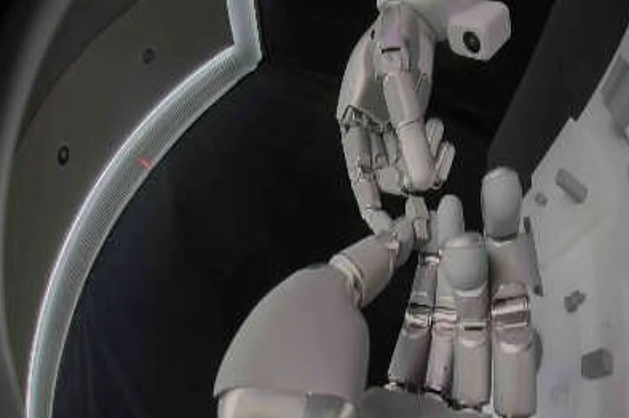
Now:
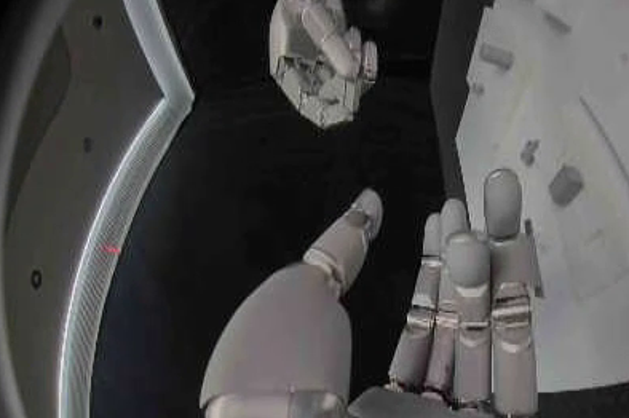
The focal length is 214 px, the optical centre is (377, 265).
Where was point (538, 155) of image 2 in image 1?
[581, 310]
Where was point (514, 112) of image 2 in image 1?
[570, 249]
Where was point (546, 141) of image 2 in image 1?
[592, 303]
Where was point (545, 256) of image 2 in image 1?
[554, 406]
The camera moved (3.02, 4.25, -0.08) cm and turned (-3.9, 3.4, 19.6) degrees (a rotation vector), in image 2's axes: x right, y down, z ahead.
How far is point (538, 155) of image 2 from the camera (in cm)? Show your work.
Same point in image 1: (581, 310)
Lens distortion: too large to triangulate
Depth ≈ 15.5 cm
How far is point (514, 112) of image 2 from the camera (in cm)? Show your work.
Same point in image 1: (570, 249)
Lens distortion: too large to triangulate
Depth ≈ 19.0 cm
